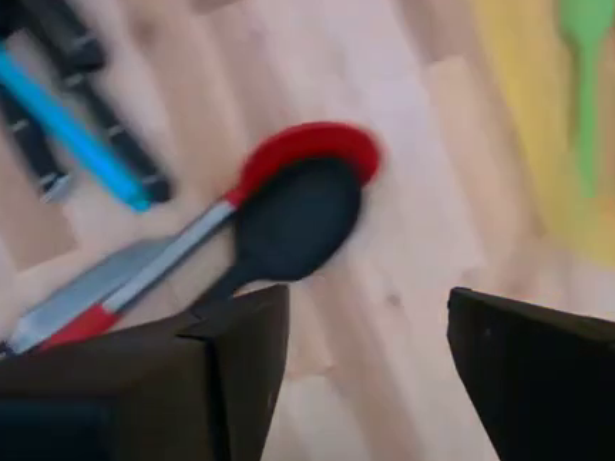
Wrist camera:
Q: Is the spot at (x=530, y=295) at less than 54 cm from the camera?
A: Yes.
Q: Is the spot at (x=545, y=205) at less than 20 cm from the camera?
A: No.
Q: Is the spot at (x=377, y=199) at less than 67 cm from the camera?
A: Yes.
Q: Is the spot at (x=402, y=268) at less than 50 cm from the camera?
A: Yes.
Q: Is the spot at (x=479, y=312) at less than 19 cm from the camera?
A: Yes.
